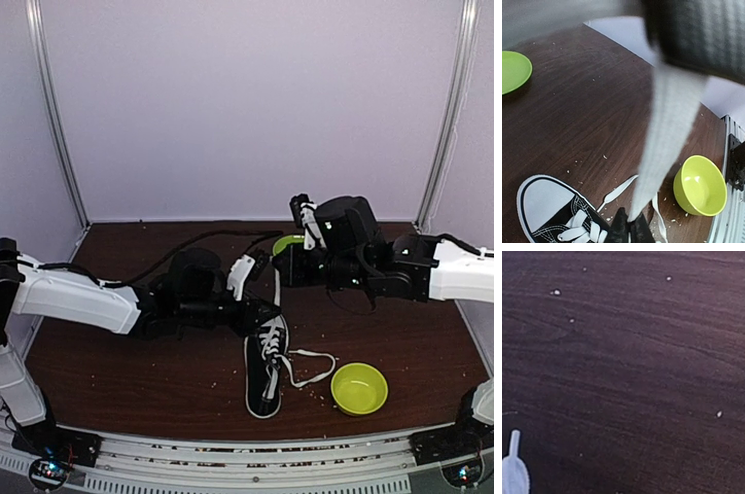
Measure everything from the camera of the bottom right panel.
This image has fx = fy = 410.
**How far away does the spot at pixel x=621, y=274 sit from the point where this was shot? Roughly is fine. Say it as you would aloud.**
Forty-eight centimetres.

**How far away does the spot at pixel x=718, y=444 sit from the point where this was shot? Roughly is fine. Say it as you would aloud.**
Thirty-five centimetres.

**How far away does the spot at pixel x=743, y=317 sit from the point where this was shot? Roughly is fine. Say it as you would aloud.**
Forty-one centimetres.

**How far away does the spot at pixel x=716, y=452 sit from the point where this was shot? Roughly is fine. Say it as you would aloud.**
Thirty-four centimetres.

